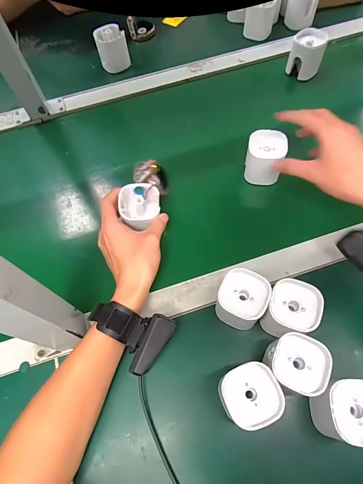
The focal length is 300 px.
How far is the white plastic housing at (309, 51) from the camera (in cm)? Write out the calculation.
Endpoints: (314, 27), (299, 80)
Physical size ≈ 10.5 cm
Size in the image = √((314 − 299)² + (80 − 27)²) = 55 px
Depth = focal length × physical size / size in the image = 300 × 10.5 / 55 = 57.3 cm
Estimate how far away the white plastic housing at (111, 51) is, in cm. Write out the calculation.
Endpoints: (105, 24), (120, 72)
Physical size ≈ 10.2 cm
Size in the image = √((120 − 105)² + (72 − 24)²) = 50 px
Depth = focal length × physical size / size in the image = 300 × 10.2 / 50 = 61.2 cm
